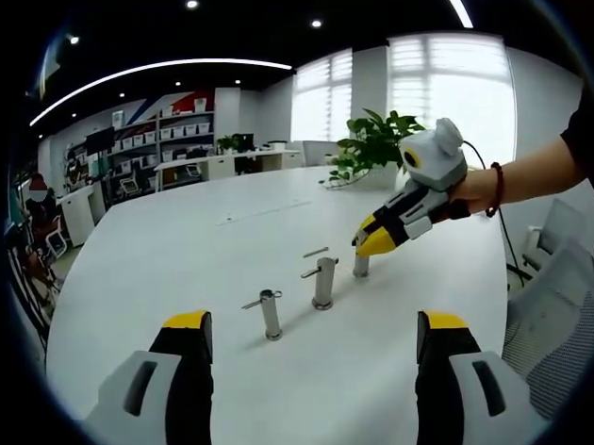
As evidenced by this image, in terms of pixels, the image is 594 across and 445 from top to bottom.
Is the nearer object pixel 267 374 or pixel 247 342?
pixel 267 374

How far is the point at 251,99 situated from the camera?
16.524 ft

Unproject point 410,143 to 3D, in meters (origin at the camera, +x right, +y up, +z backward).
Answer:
(0.128, 0.091, -0.188)

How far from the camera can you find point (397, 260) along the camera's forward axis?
0.314 meters

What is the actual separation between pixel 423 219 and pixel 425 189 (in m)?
0.053

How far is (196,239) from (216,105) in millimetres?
5525

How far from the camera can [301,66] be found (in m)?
3.624

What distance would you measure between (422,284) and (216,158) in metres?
3.031

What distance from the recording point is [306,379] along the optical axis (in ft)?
0.459

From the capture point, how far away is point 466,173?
172 millimetres

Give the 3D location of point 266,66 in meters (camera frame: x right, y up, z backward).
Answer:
(-0.851, 3.949, -3.883)

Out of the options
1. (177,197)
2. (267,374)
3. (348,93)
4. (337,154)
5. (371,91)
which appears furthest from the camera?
(348,93)

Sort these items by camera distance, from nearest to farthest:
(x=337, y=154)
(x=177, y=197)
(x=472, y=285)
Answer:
(x=472, y=285) → (x=177, y=197) → (x=337, y=154)

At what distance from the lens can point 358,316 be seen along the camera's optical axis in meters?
0.211

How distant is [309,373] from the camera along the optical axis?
0.146 m

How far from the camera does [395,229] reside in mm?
211

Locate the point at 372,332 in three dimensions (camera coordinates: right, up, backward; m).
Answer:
(0.083, -0.122, -0.186)

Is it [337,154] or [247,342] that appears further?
[337,154]

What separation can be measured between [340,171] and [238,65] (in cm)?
499.8

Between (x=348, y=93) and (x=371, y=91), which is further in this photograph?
(x=348, y=93)

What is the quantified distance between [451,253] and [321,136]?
12.218 ft

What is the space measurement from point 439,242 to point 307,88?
4.422 m

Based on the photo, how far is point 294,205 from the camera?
1.924 ft
